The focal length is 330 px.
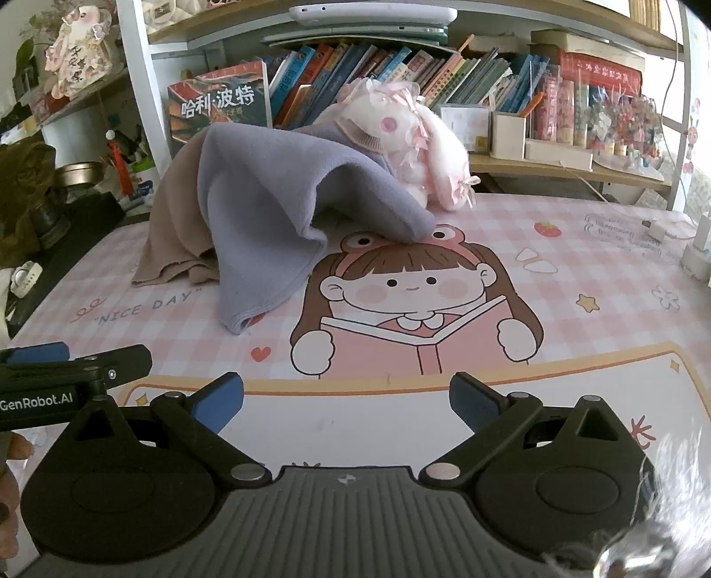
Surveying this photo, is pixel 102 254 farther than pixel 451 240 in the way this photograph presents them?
Yes

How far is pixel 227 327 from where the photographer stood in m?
0.28

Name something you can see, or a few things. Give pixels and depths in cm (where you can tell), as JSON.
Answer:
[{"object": "lavender-grey knit garment", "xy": [276, 200]}, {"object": "beige knit garment", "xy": [178, 231], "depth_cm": 34.9}, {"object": "pink checked desk mat", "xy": [577, 351], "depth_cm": 21.1}, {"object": "charger", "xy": [658, 231]}]

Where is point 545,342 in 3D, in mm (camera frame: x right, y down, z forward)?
(158, 36, 225)

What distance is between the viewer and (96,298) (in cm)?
35.8

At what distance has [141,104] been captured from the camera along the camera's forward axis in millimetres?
393

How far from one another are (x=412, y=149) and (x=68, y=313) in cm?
49.8

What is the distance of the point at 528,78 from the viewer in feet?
1.27

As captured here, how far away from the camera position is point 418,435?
0.19 metres

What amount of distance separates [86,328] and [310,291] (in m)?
0.28

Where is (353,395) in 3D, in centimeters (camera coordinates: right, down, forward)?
(0.7, 6.7, 21.6)

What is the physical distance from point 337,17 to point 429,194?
263mm

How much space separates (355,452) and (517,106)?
0.54 meters

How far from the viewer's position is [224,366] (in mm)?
249

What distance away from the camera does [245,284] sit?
29.3 cm

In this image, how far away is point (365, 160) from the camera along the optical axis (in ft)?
0.83

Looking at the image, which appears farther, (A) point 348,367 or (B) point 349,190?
(B) point 349,190

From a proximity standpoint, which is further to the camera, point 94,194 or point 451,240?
point 94,194
